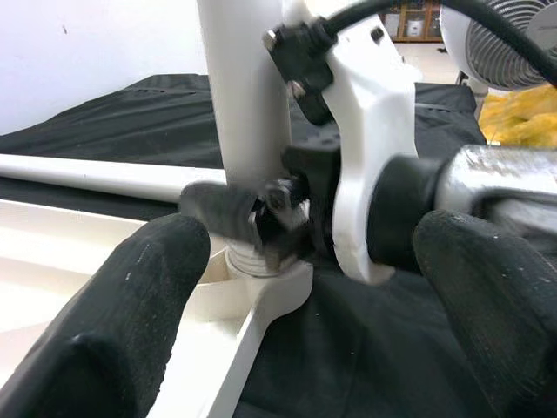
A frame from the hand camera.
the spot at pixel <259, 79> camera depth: 16.6 cm
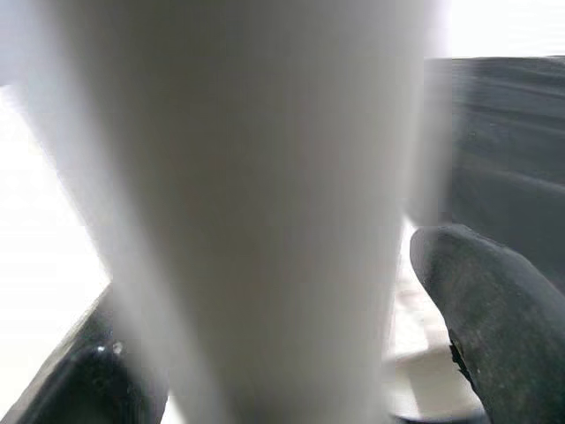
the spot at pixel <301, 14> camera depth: 5.4 cm
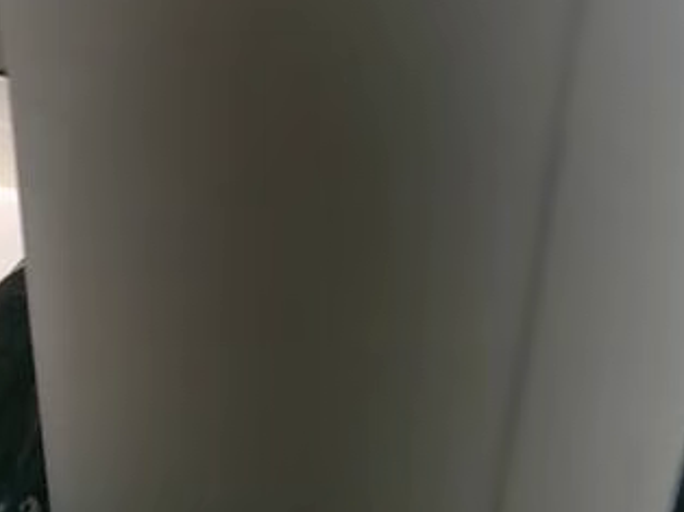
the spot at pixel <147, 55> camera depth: 4.9 cm
